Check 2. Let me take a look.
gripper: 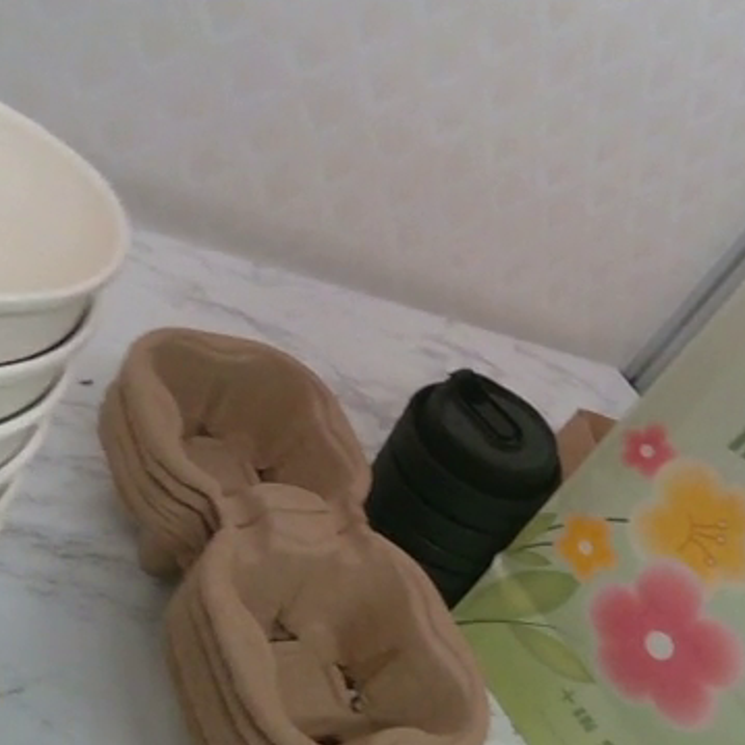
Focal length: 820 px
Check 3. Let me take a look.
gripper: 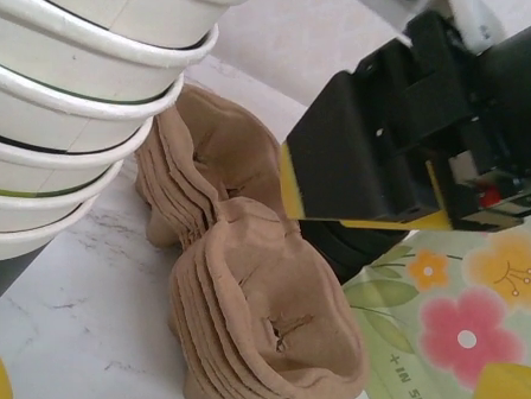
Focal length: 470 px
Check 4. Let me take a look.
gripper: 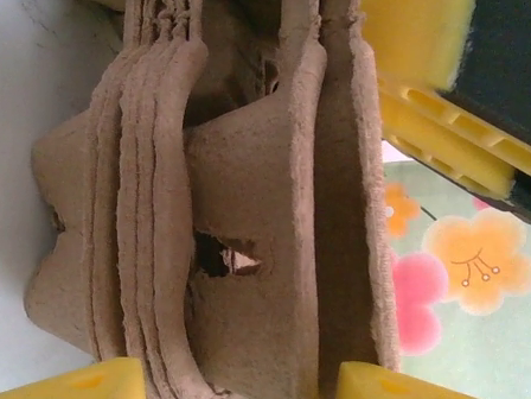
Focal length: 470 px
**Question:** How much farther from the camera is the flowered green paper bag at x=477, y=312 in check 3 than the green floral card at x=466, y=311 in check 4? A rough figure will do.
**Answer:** 6 cm.

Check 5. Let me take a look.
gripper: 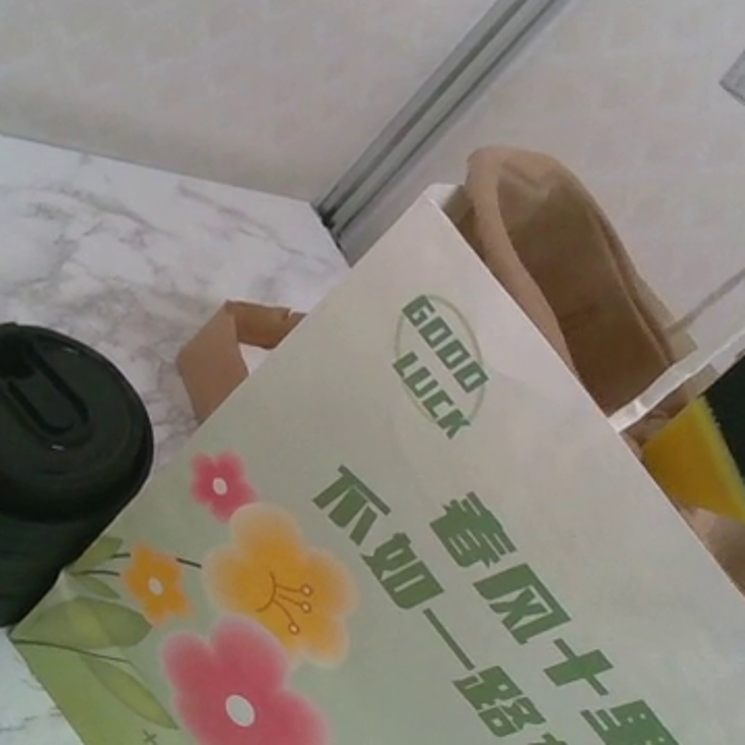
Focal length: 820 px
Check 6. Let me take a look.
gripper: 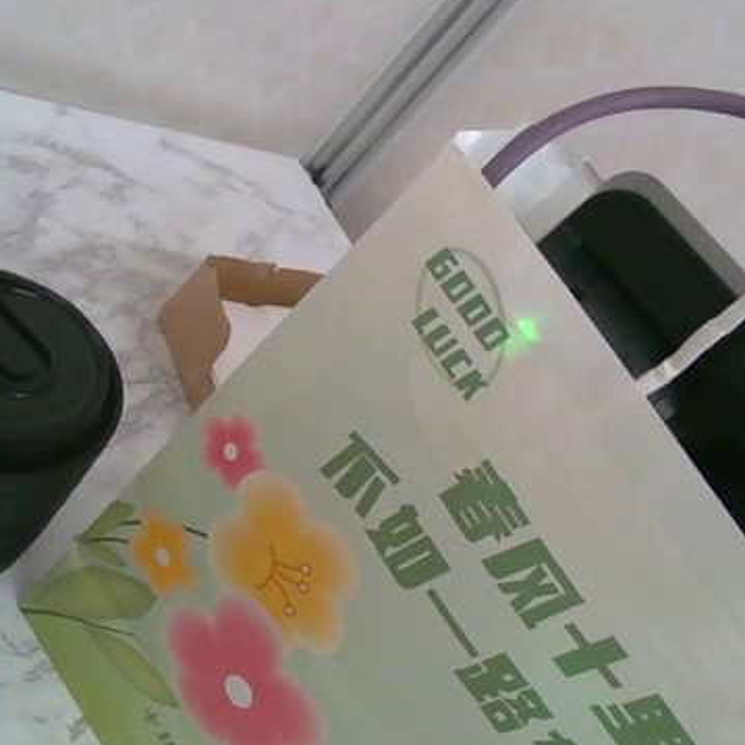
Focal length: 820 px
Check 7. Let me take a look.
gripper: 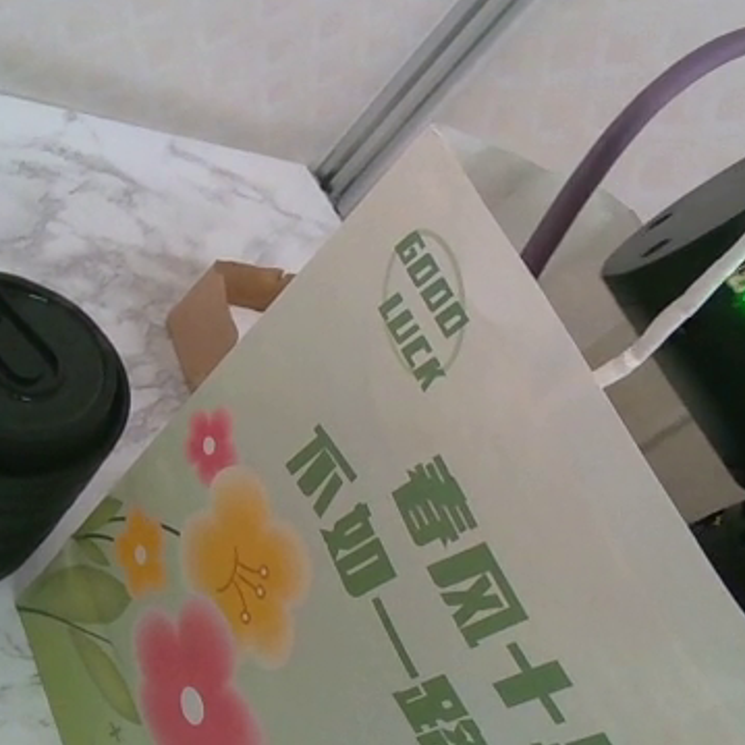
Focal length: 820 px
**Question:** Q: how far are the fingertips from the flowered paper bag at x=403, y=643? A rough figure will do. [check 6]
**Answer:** 13 cm.

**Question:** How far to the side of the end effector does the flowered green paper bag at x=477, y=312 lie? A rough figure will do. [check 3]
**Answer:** 16 cm right.

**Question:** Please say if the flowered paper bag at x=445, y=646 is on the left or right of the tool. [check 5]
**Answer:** Right.

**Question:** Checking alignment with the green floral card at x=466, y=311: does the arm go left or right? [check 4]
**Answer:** Right.

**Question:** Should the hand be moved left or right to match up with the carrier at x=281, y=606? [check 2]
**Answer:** Left.

